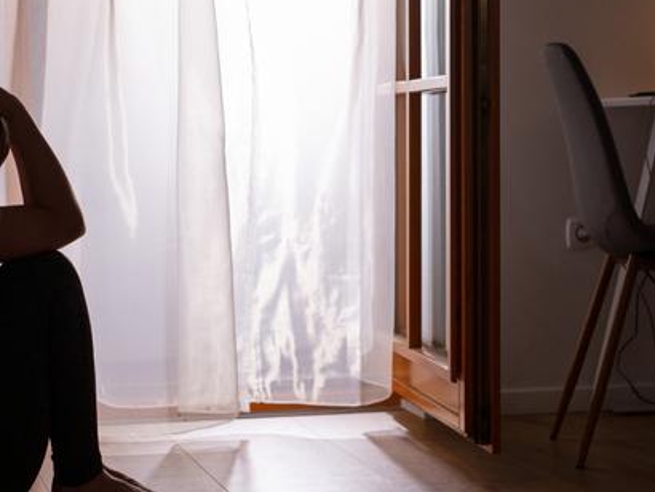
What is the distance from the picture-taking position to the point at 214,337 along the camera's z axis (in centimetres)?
325

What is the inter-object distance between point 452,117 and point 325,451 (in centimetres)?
78

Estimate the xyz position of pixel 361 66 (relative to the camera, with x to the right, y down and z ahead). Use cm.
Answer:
(8, -43, 340)

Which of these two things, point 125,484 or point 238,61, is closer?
point 125,484

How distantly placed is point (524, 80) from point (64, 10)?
1.18 meters

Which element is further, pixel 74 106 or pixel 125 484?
pixel 74 106

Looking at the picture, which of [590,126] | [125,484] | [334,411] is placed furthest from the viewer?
[334,411]

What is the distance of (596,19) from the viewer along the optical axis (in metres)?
3.66

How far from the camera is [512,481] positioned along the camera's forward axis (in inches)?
110

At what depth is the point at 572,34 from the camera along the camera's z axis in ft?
12.0

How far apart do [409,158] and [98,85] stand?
0.76 meters

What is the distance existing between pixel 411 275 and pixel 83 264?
0.78 metres

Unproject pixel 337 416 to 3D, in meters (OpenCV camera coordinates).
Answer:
(0.03, 0.43, 3.57)

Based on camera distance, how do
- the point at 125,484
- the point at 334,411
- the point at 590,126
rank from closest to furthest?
the point at 125,484 → the point at 590,126 → the point at 334,411

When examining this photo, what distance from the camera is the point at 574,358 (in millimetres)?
3344

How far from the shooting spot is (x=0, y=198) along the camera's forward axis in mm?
3241

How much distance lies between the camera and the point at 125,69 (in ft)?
10.7

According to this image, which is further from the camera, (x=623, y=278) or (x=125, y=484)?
(x=623, y=278)

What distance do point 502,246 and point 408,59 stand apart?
0.56 metres

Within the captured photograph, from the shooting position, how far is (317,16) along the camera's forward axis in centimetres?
340

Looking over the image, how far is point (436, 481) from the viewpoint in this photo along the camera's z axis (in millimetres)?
2800

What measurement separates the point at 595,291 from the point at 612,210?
57cm

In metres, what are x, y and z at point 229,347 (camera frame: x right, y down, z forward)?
(-0.23, 0.23, 3.26)
